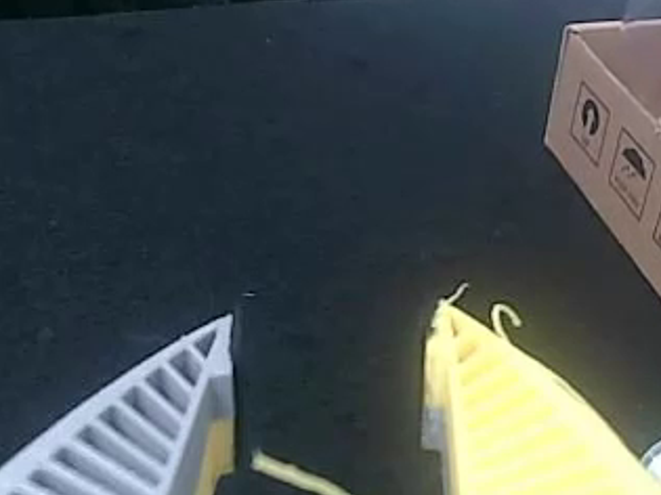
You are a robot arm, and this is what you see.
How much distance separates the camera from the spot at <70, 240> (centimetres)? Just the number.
30.6
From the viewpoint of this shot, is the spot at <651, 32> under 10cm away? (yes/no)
no
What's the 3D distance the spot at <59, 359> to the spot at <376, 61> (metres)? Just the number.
0.187
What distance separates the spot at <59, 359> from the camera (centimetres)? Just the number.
27.2
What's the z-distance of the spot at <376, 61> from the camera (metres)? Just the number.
0.392
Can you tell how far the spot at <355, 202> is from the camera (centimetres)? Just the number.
32.6
